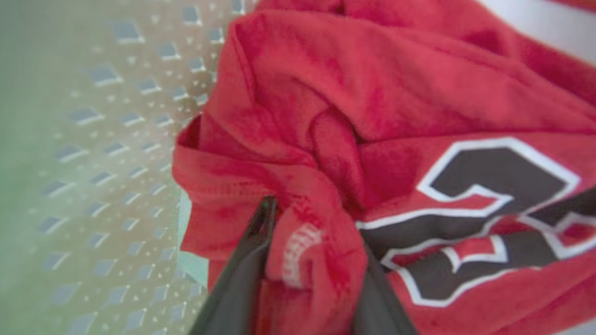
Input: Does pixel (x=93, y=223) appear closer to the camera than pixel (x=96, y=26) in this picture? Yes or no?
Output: no
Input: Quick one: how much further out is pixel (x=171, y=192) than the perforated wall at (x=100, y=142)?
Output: 48 mm
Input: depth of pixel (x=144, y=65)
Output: 84 mm
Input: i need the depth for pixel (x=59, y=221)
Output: 79 mm
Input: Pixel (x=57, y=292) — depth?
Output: 78 mm
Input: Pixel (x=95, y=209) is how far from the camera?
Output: 92 mm
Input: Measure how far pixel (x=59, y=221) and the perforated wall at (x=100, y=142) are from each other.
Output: 31 mm
